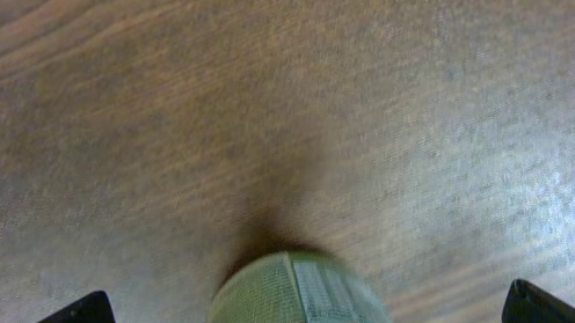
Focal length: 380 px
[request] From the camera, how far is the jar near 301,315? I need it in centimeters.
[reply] 9.6
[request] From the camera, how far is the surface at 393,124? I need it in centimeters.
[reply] 13.7
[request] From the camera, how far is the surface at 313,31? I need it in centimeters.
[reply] 13.0
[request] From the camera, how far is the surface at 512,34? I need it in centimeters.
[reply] 13.5
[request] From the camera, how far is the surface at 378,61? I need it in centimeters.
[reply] 13.3
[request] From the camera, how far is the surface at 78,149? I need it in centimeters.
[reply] 13.0
